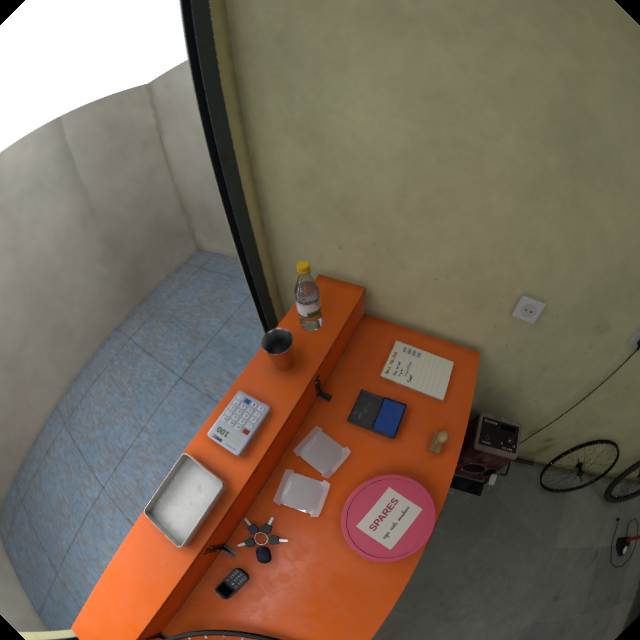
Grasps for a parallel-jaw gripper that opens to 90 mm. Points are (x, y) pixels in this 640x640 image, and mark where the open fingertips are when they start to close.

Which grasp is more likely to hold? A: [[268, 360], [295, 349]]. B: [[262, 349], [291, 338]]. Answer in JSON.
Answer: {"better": "A", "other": "misses"}

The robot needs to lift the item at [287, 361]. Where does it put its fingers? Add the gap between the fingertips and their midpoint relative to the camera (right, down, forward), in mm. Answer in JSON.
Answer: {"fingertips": [[267, 362], [298, 352]], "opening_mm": 79, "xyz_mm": [-89, 90, 621]}

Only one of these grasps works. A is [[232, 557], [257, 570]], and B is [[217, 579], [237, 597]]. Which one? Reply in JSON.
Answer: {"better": "B", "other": "misses"}

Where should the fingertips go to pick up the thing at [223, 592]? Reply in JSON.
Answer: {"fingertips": [[219, 572], [249, 590]]}

